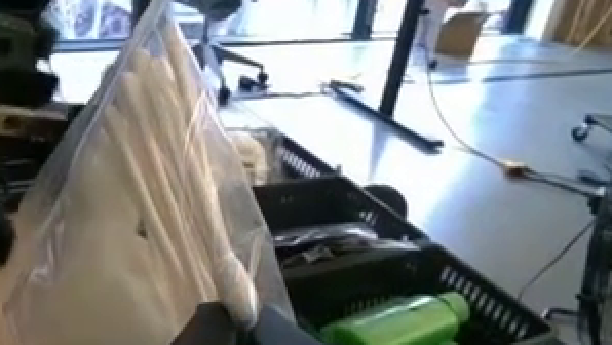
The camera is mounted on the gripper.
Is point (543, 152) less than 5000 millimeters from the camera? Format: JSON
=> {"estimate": true}
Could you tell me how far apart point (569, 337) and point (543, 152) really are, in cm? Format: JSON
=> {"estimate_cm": 149.5}
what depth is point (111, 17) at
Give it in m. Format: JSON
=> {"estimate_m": 3.362}
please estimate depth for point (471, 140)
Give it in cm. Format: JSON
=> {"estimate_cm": 335.0}
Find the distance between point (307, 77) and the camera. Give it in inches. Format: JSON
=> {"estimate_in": 152.5}
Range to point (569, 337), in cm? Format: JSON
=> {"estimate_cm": 201.6}
